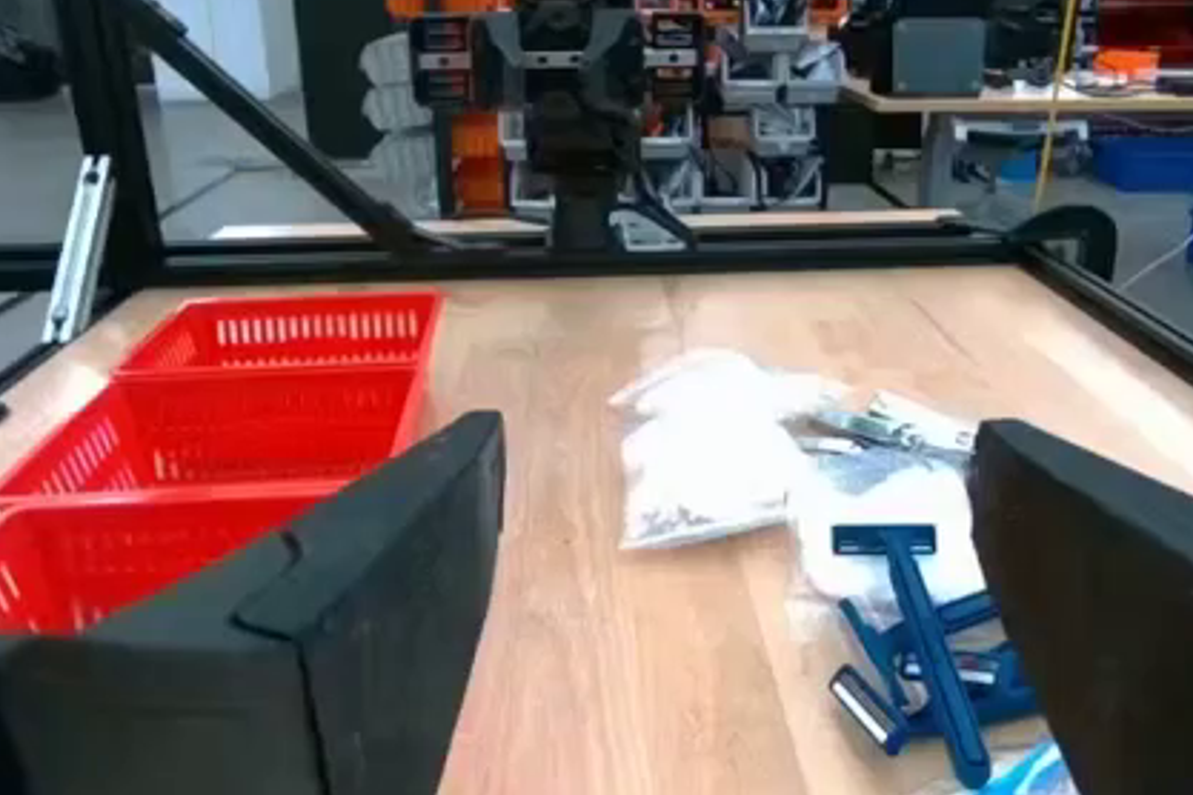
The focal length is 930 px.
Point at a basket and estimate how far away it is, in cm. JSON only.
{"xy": [333, 330], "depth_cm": 54.9}
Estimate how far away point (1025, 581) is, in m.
0.091
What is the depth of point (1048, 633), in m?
0.087
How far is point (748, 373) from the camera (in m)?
0.532
